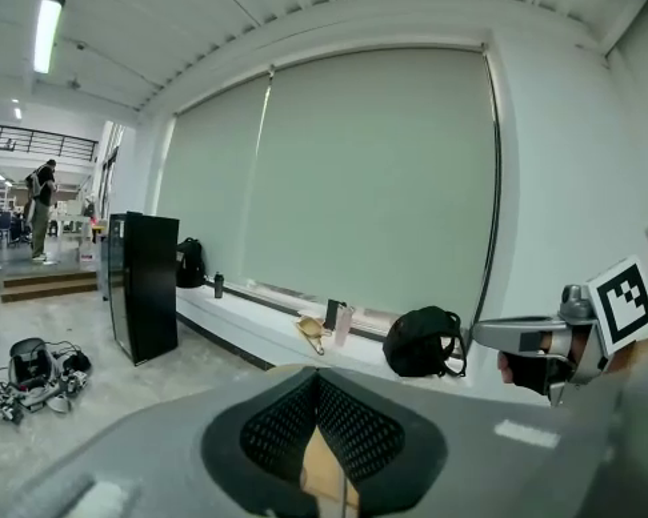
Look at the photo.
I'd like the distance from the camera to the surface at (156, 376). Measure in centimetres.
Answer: About 96.2 centimetres.
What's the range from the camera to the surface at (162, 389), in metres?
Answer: I'd estimate 0.876 metres.
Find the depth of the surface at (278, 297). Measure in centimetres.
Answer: 170.0 centimetres.
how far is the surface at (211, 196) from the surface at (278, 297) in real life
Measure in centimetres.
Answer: About 117.7 centimetres, straight-line.
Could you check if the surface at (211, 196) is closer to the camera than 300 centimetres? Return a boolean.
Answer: true
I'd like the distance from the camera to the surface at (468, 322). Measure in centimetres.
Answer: I'd estimate 103.6 centimetres.
